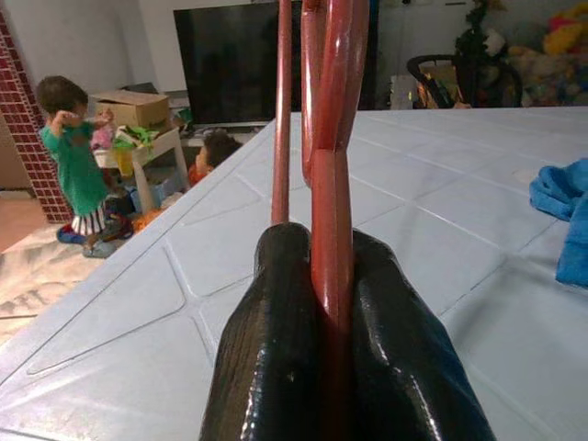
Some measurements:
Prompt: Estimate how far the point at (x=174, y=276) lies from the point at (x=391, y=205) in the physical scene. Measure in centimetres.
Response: Roughly 21.4 centimetres in a straight line.

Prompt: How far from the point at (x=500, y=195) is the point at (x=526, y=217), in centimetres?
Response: Close to 5.2 centimetres.

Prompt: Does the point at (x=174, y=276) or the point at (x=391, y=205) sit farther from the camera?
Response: That's the point at (x=391, y=205).

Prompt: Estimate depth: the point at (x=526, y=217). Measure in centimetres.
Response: Around 33.8 centimetres.

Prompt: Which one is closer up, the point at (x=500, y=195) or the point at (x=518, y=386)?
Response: The point at (x=518, y=386) is nearer the lens.

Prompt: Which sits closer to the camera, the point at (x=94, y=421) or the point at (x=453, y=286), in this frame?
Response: The point at (x=94, y=421) is the nearer one.

